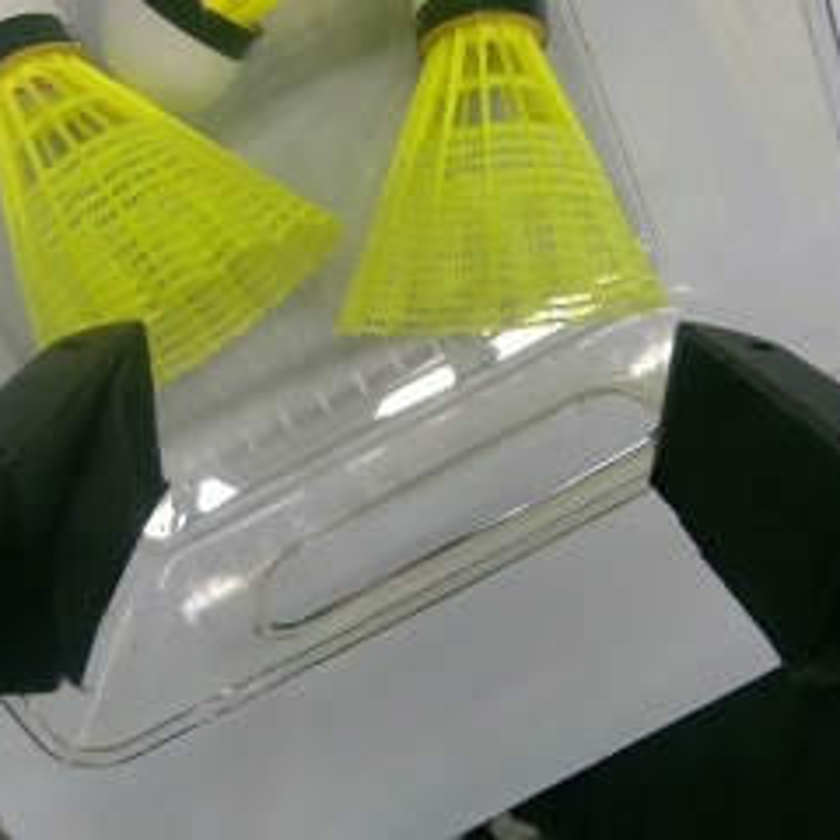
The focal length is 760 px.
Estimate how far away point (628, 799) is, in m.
0.297
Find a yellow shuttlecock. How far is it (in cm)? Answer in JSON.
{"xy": [159, 236], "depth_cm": 13.2}
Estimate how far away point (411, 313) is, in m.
0.143
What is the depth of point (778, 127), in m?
0.187
